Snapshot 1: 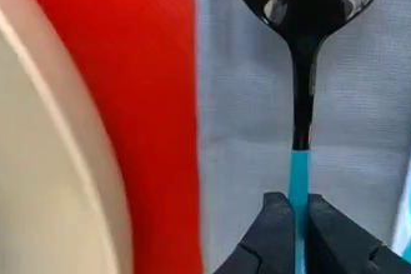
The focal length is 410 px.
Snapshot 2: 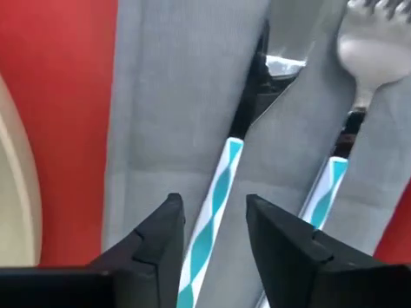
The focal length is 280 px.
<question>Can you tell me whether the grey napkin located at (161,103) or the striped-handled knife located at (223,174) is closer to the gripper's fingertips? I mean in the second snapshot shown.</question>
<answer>striped-handled knife</answer>
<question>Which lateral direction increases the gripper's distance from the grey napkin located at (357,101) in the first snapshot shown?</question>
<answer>left</answer>
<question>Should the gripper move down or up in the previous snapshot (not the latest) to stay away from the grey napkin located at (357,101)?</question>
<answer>down</answer>
